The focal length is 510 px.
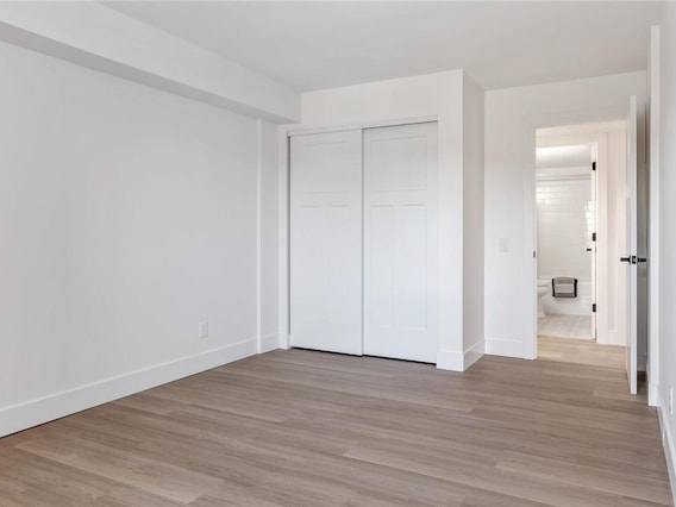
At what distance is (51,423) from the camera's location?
3.03 m

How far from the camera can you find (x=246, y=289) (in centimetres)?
464

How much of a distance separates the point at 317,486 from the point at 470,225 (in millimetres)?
2733

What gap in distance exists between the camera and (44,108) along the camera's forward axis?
9.94 ft

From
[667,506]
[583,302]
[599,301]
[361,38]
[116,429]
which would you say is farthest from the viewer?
[583,302]

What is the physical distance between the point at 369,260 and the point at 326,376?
1181 millimetres

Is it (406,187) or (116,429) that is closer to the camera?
(116,429)

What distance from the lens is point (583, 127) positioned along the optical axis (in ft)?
16.6

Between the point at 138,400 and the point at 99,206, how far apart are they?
51.6 inches

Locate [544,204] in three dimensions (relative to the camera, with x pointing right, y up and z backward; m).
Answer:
(3.23, 0.77, -7.87)

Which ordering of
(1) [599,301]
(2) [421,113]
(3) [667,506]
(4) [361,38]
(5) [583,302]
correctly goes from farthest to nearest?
1. (5) [583,302]
2. (1) [599,301]
3. (2) [421,113]
4. (4) [361,38]
5. (3) [667,506]

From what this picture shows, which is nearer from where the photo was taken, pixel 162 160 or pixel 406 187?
pixel 162 160

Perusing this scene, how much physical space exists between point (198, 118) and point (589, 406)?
11.6 feet

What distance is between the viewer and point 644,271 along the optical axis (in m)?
4.31

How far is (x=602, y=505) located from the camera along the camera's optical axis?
2.05 meters

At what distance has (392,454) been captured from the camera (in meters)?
2.57

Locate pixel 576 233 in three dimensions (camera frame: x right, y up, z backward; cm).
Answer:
(365, 30, -770)

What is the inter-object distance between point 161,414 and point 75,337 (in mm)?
721

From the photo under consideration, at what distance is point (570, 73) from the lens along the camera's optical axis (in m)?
4.14

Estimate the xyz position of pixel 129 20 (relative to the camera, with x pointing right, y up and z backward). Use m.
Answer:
(-1.29, 1.44, -3.19)

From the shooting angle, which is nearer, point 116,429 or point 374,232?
point 116,429

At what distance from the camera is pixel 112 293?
3441mm

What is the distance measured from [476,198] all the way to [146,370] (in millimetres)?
3029
